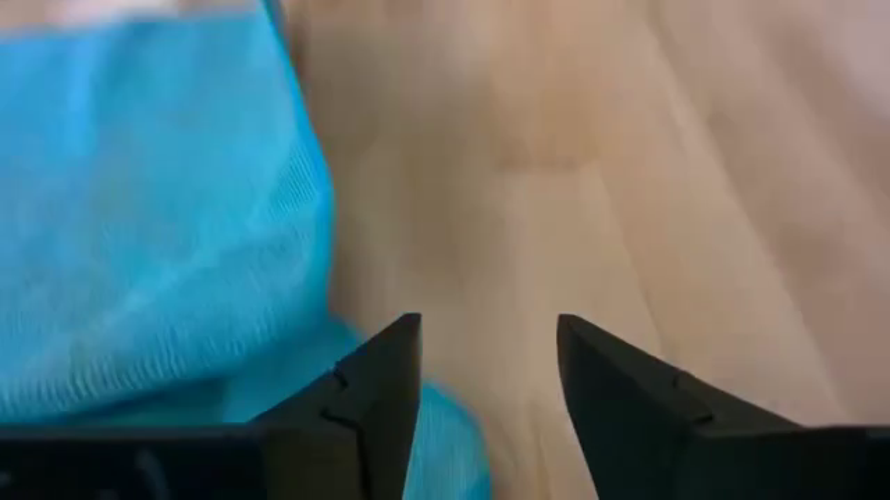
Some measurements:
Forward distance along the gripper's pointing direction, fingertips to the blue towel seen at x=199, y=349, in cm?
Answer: 3.6
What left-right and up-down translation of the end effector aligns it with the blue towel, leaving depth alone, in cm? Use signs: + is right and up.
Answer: -9.6, -2.8
